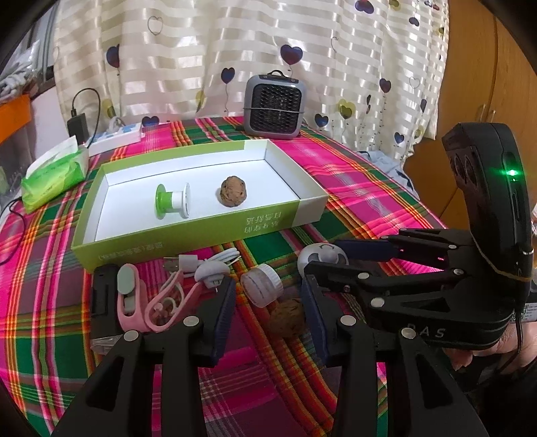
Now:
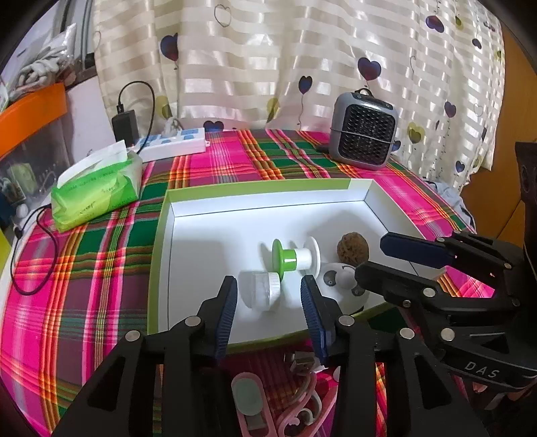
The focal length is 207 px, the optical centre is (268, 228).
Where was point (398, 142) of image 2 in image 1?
[326, 117]
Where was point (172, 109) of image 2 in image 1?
[115, 110]
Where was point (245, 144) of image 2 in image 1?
[174, 132]
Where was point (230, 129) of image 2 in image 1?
[165, 122]
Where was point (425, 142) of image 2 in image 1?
[357, 116]
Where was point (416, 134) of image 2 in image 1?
[347, 109]
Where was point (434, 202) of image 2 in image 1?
[351, 160]
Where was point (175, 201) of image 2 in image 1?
[108, 172]
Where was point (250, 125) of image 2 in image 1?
[181, 116]
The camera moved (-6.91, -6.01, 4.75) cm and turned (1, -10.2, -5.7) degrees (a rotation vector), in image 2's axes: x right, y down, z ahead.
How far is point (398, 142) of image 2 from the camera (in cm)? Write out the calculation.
Match in image 1: (326, 117)
Lens distortion: too large to triangulate
Depth by eye ≈ 48.1 cm
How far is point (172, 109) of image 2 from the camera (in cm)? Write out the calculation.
Match in image 1: (115, 110)
Lens distortion: too large to triangulate
Depth by eye ≈ 34.6 cm
